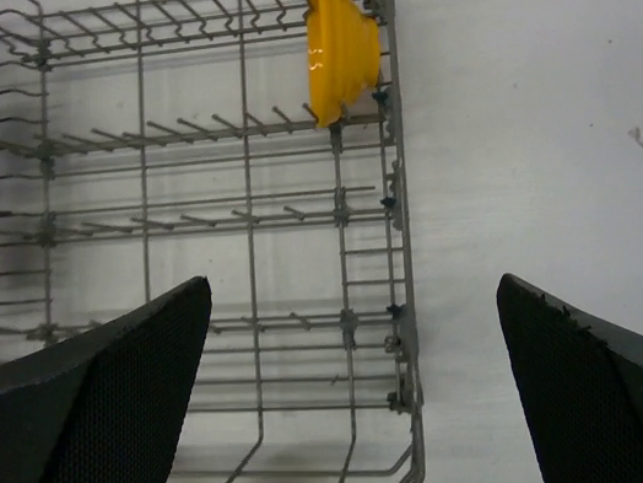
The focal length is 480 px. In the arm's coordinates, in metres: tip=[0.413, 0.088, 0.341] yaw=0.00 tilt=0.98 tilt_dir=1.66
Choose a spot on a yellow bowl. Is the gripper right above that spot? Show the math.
Yellow bowl: pixel (339, 47)
Spot straight below the gripper: (399, 264)
Offset right in the picture ≈ -0.036 m
Offset up in the picture ≈ 0.157 m
Picture right, in the arm's axes = (cos(yaw), sin(yaw)) = (cos(0.00), sin(0.00)) = (1.000, 0.000)
Picture up, in the arm's axes = (-sin(yaw), cos(yaw)) = (0.000, 1.000)
Move = offset right × picture right + offset up × picture up = -0.036 × (1.000, 0.000) + 0.157 × (0.000, 1.000) = (-0.036, 0.157) m
Goal = tip + move = (0.413, 0.088) + (-0.036, 0.157) = (0.377, 0.245) m
Length of the move = √((-0.036)² + 0.157²) = 0.161 m
Lined up (within 0.02 m)? 0.161 ≥ 0.02, so no
